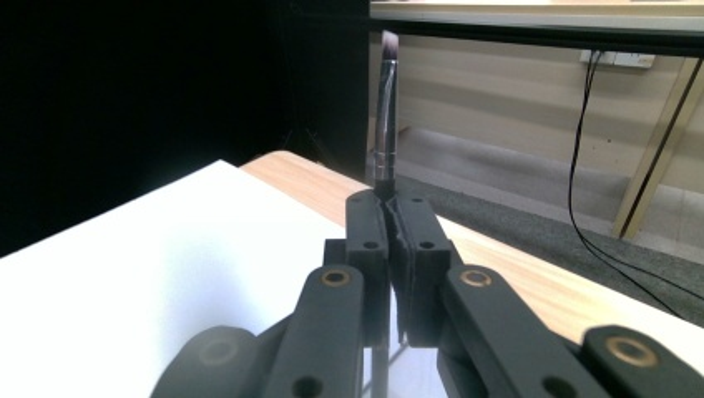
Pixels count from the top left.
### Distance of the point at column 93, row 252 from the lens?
The point at column 93, row 252 sits about 374 mm away.

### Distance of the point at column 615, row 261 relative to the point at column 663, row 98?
approx 530 mm

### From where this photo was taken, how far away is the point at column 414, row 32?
Looks like 958 mm.

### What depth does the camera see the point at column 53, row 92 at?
Around 641 mm.

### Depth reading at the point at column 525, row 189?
Around 1503 mm.

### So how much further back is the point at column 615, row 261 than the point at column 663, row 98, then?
Around 213 mm deeper.

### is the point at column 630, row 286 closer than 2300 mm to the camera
Yes.

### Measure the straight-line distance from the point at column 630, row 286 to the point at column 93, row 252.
Around 1370 mm.

